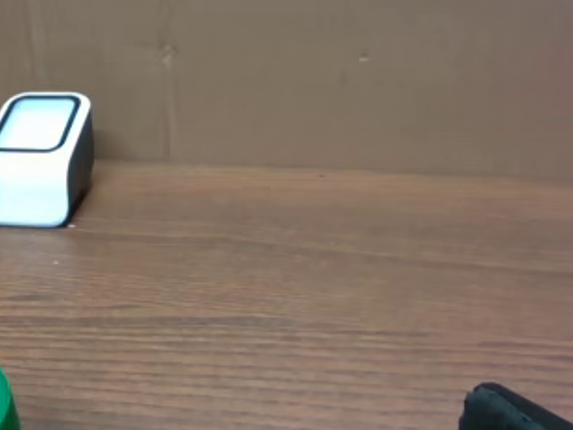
Distance of the scanner at <37, 161> from the lens? In centimetres, please. Tell me briefly.
About 48.1 cm.
Measure the straight-line distance from the surface at <225, 316> to the scanner at <37, 161>. In centimetres, please. Tell me briefly.
Approximately 21.7 cm.
What is the true 3D distance from the surface at <518, 144> to the surface at <378, 296>? In centimetres, please. Tell me briefly.
approx 25.7 cm
How much distance separates the camera from the surface at <367, 200>? In centimetres, please. Tell me briefly.
The surface at <367, 200> sits about 56.9 cm away.
What's the camera's distance to the surface at <225, 316>? In centimetres, please. Tell me briefly.
Estimated at 40.8 cm.
Give me the depth of the surface at <175, 292>. In centimetres, please. Tell me briefly.
The surface at <175, 292> sits about 42.8 cm away.
Please tell me the depth of the surface at <210, 394> as seen from the camera. In centimetres, please. Tell me briefly.
34.5 cm.
